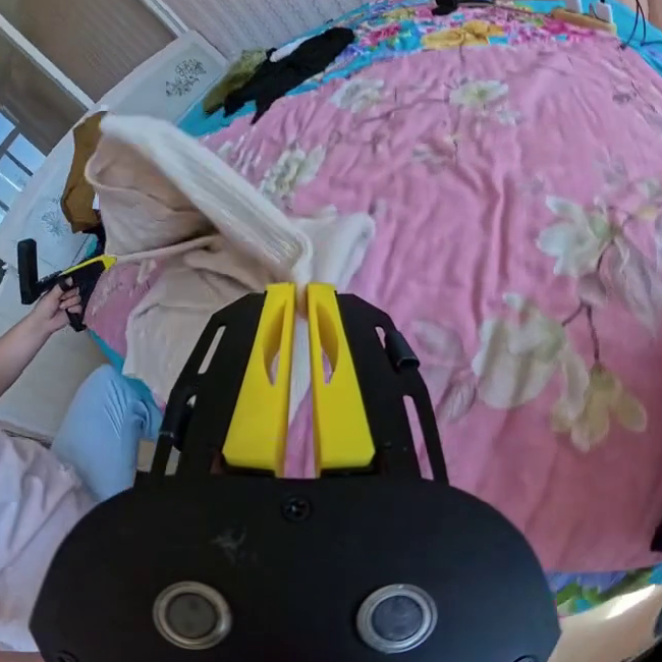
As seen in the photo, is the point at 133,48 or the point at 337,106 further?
the point at 133,48

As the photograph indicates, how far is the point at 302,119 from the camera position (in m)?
0.54

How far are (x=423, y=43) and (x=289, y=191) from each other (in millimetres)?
603

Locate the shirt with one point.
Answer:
(195, 192)

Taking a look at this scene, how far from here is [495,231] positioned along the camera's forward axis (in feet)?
0.85

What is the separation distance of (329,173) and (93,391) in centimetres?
70.6

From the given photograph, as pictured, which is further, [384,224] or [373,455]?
[384,224]

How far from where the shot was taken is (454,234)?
0.28 meters

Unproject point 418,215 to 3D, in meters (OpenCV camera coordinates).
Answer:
(0.105, -0.131, 0.311)

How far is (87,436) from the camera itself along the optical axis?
448 mm

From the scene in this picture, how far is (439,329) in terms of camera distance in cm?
25.4

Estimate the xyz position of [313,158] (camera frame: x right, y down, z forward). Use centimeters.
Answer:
(-2.8, -31.4, 46.2)

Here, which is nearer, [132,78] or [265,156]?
[265,156]

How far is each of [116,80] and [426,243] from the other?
205.8 centimetres

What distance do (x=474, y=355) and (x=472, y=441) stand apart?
0.07m

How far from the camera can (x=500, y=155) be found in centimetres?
28.4

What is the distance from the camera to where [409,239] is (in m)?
0.30

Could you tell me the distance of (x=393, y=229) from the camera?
318 millimetres
